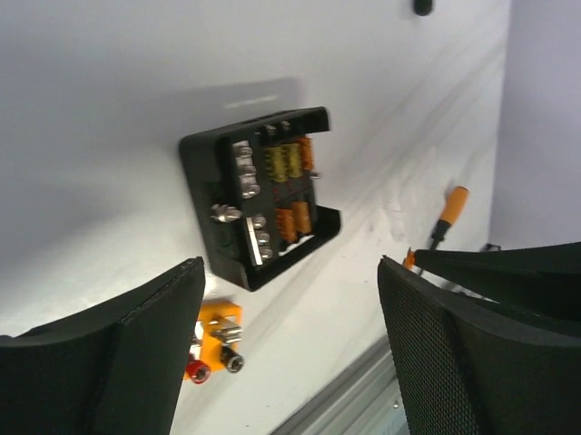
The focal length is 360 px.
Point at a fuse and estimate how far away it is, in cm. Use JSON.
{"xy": [301, 215], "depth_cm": 21.0}
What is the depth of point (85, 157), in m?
0.152
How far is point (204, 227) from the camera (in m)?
0.194
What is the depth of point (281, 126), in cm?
20.3
